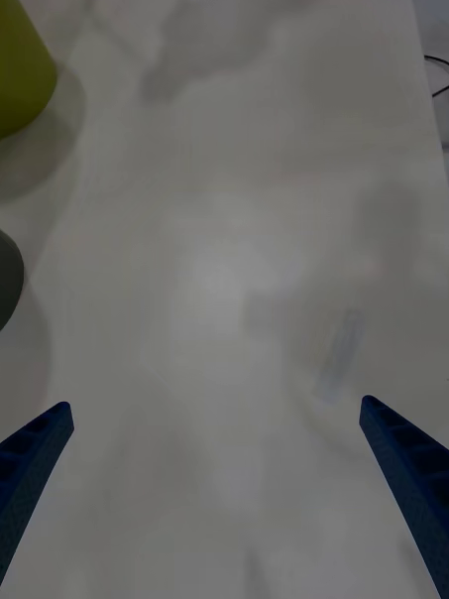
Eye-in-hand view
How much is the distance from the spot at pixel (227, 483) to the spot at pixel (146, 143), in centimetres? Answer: 36.5 centimetres
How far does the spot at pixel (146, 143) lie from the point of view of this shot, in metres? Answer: 0.444 metres
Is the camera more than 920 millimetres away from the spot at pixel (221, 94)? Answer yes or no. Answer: No
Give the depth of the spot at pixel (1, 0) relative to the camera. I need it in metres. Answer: 0.396 metres
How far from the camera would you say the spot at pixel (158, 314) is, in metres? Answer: 0.375 metres
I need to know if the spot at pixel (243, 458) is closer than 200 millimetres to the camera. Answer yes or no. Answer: No
